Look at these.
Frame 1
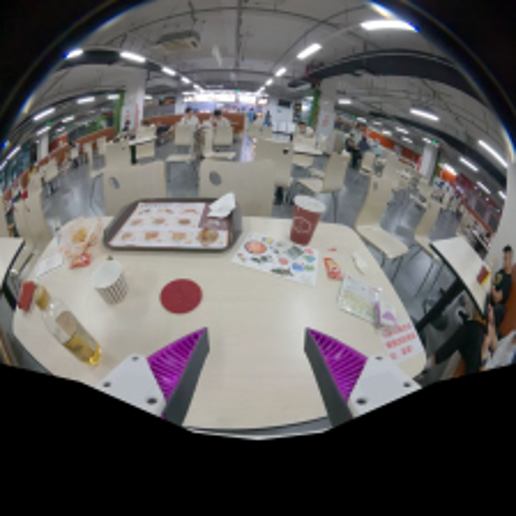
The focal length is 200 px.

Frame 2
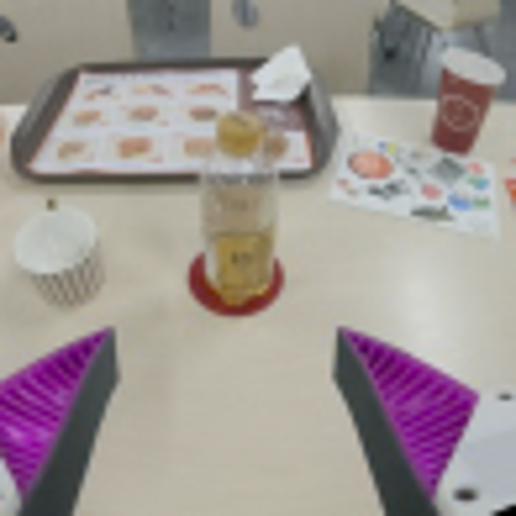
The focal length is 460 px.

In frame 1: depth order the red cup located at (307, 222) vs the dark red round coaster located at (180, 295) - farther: the red cup
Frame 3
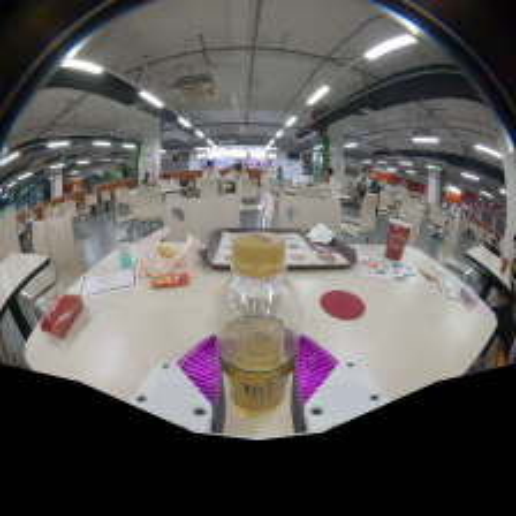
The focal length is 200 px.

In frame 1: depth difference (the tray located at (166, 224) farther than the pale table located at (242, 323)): 202 mm
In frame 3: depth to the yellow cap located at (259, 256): 92 mm
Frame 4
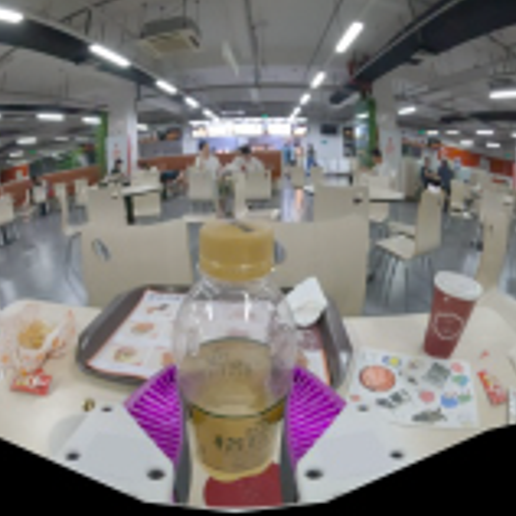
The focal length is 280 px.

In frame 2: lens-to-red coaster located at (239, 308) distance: 422 mm
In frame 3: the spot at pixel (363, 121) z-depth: 4738 mm
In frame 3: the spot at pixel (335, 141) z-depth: 5976 mm
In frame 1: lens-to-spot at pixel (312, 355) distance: 119 mm
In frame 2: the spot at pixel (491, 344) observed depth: 394 mm
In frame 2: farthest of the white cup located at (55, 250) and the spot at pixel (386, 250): the spot at pixel (386, 250)
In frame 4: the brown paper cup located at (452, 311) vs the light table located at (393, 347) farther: the light table
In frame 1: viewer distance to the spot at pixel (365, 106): 5316 mm
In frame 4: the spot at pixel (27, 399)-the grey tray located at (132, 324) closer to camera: the spot at pixel (27, 399)
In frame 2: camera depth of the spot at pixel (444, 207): 513 mm
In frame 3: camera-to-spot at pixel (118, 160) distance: 5811 mm
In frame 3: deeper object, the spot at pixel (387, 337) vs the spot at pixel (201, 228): the spot at pixel (201, 228)
